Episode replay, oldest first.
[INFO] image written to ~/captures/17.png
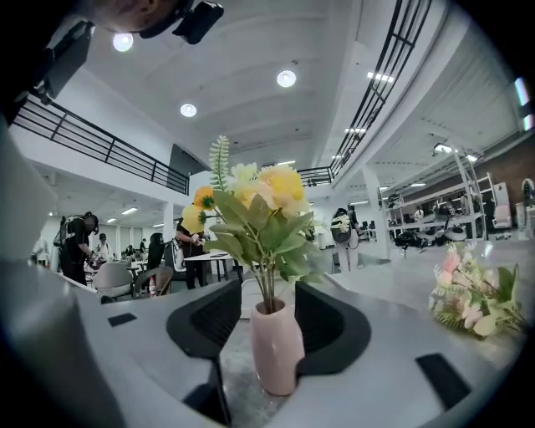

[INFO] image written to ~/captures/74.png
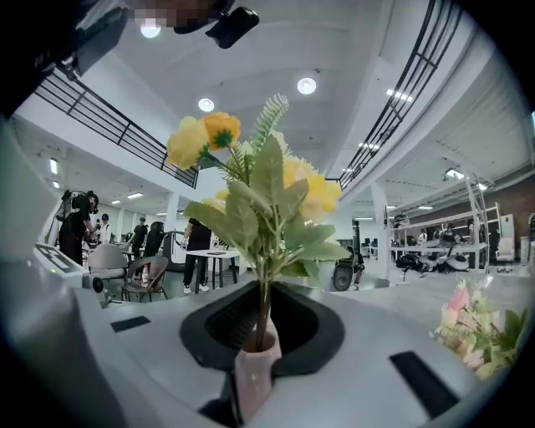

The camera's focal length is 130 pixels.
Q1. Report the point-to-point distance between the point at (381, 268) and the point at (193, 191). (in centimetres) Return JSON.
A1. {"result_cm": 568}

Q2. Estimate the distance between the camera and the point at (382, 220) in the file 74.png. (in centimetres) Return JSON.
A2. {"result_cm": 209}

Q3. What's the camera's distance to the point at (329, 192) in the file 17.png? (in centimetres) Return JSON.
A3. {"result_cm": 436}

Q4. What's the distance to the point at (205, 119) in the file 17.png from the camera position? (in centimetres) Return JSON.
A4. {"result_cm": 331}

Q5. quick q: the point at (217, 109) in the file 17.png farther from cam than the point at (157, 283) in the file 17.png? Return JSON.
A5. {"result": true}

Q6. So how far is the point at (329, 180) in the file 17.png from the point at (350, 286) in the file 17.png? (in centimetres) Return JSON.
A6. {"result_cm": 488}

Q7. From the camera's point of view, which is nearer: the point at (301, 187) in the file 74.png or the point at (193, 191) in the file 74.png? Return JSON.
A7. {"result": "point at (301, 187) in the file 74.png"}

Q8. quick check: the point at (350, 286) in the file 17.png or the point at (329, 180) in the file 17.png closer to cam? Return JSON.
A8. {"result": "point at (350, 286) in the file 17.png"}

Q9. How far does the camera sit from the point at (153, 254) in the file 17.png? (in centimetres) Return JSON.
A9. {"result_cm": 139}

